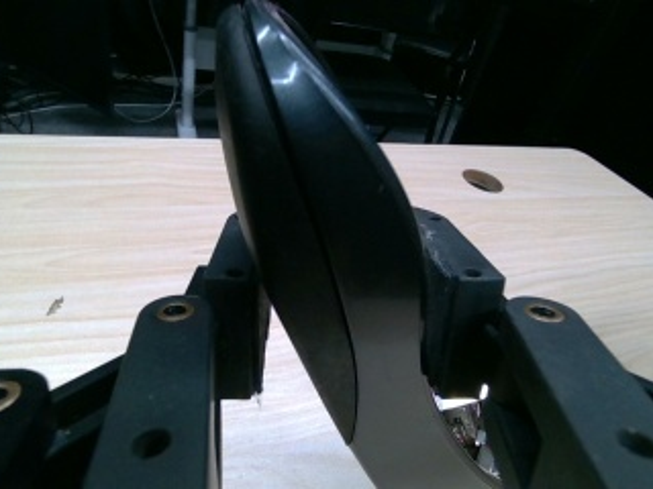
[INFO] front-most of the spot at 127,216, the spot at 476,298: The spot at 476,298
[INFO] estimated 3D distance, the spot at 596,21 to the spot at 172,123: 144.3 cm
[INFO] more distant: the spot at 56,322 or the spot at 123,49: The spot at 123,49
